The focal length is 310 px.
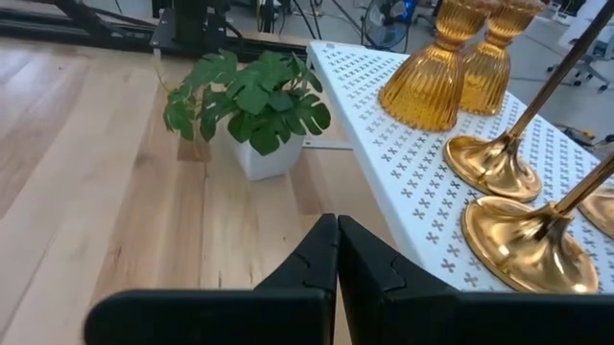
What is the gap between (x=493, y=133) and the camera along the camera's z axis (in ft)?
0.872

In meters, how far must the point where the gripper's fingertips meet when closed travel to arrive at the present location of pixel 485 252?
0.091

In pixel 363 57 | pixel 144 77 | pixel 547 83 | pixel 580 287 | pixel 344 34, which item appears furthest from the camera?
pixel 344 34

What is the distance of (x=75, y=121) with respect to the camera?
0.377 metres

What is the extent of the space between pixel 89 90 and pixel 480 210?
492 mm

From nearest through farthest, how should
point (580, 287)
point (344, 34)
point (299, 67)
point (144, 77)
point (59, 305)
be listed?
1. point (580, 287)
2. point (59, 305)
3. point (299, 67)
4. point (144, 77)
5. point (344, 34)

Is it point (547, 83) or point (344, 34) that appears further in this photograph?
point (344, 34)

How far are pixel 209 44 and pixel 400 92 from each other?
0.435 metres

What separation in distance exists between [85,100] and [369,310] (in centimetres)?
48.0

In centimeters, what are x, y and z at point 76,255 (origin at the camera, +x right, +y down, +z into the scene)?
(-19.0, 6.6, 25.5)

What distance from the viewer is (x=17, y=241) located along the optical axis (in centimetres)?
25.4

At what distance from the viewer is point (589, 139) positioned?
2.593m

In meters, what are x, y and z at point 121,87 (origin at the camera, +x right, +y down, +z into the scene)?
(-0.269, -0.126, 0.449)

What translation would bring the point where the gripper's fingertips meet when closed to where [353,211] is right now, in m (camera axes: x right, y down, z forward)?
(0.042, 0.023, 0.247)

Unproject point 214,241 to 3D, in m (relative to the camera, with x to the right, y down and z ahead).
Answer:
(-0.087, 0.062, 0.291)

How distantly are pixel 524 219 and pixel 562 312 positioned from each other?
0.153m

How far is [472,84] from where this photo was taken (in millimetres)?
280

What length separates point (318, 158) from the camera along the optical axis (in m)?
0.416

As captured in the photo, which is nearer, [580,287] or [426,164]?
[580,287]

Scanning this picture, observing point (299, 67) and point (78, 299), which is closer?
point (78, 299)

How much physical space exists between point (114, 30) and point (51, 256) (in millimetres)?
429

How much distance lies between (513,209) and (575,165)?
0.419ft

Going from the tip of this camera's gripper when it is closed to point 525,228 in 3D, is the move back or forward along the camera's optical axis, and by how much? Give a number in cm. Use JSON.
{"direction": "forward", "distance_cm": 5.1}

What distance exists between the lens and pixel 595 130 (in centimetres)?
275.2

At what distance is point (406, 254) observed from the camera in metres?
0.158

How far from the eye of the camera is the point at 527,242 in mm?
157

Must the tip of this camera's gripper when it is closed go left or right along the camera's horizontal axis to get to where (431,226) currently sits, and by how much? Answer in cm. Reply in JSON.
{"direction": "right", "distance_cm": 5.5}
